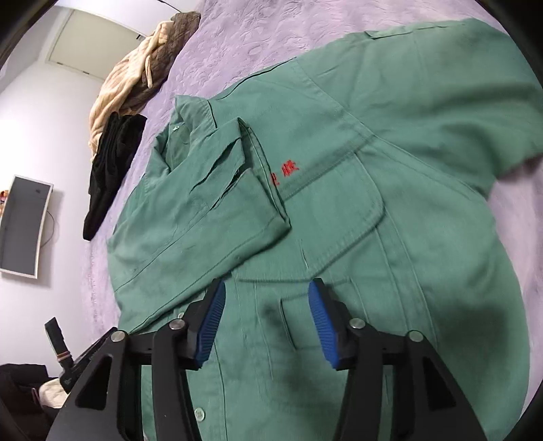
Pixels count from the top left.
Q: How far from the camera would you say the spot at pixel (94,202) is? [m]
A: 0.473 m
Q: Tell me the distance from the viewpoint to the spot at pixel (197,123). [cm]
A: 24.1 cm
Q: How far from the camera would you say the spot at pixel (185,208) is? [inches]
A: 8.6 in
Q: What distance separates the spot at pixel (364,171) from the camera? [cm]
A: 12.0 cm
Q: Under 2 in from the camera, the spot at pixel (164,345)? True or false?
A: false
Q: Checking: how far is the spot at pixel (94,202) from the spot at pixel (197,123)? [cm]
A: 49.5 cm
